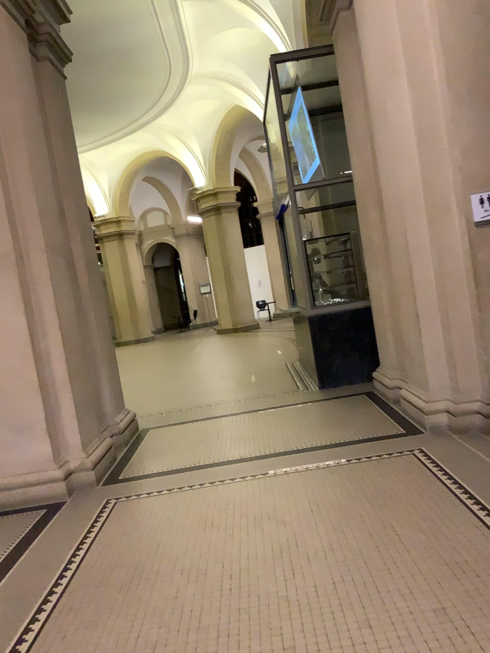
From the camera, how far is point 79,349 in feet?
15.9

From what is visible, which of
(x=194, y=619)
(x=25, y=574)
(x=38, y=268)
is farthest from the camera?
(x=38, y=268)

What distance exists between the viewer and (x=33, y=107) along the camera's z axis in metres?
4.73

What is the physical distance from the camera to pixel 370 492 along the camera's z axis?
342 cm

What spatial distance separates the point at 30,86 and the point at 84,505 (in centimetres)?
354

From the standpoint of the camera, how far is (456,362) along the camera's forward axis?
14.3ft

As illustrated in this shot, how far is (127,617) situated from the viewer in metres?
2.48

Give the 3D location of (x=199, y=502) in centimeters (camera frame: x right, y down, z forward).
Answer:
(-30, 125, 371)

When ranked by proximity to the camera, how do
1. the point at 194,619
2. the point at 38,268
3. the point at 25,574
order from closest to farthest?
the point at 194,619 → the point at 25,574 → the point at 38,268

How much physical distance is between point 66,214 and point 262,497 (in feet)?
10.1

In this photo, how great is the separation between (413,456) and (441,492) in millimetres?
643

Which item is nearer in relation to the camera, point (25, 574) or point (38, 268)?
point (25, 574)

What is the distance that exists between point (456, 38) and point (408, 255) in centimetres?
164

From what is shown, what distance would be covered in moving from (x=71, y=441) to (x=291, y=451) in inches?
71.2

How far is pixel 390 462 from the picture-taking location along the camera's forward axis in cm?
388

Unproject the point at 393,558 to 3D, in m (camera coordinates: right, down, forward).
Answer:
(0.72, 1.15, 2.62)

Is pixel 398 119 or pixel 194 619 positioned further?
pixel 398 119

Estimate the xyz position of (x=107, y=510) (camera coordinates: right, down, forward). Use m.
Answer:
(-0.96, 1.34, 3.83)

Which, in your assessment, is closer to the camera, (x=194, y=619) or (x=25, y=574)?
(x=194, y=619)

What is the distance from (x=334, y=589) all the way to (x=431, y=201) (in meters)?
3.04

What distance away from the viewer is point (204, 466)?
4418 mm

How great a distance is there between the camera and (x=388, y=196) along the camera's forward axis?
4652 mm

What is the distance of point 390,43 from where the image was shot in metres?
4.34
